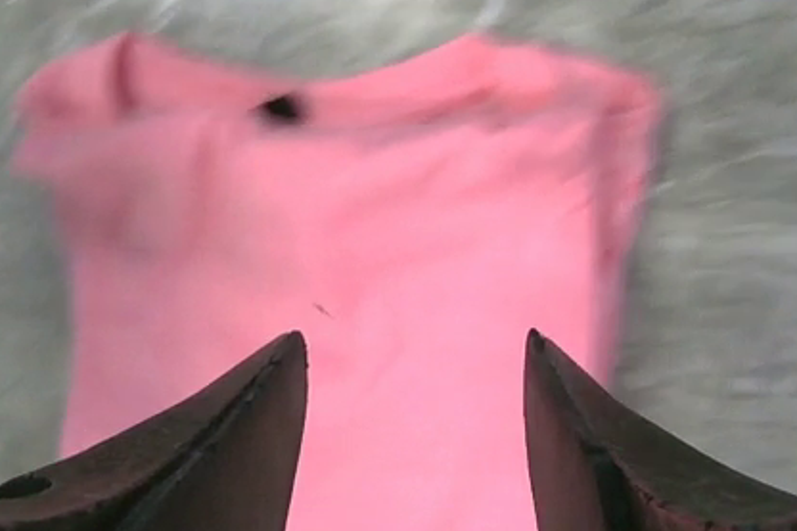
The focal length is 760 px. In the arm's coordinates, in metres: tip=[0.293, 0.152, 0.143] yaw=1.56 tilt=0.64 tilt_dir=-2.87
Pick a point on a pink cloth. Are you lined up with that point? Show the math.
Pink cloth: pixel (447, 204)
Spot straight below the gripper: (500, 220)
Error right in the image ≈ -0.019 m
Error up in the image ≈ 0.006 m
Image right, in the arm's axes = (cos(yaw), sin(yaw)) = (cos(1.56), sin(1.56)) = (0.011, 1.000)
Image up, in the arm's axes = (-sin(yaw), cos(yaw)) = (-1.000, 0.011)
Move = error right · image right + error up · image up = -0.019 · (0.011, 1.000) + 0.006 · (-1.000, 0.011) = (-0.006, -0.019) m
Goal = tip + move = (0.293, 0.152) + (-0.006, -0.019) = (0.287, 0.133) m
Length of the move = √((-0.006)² + (-0.019)²) = 0.01992 m
Lined up (within 0.02 m)? 0.01992 < 0.02, so yes
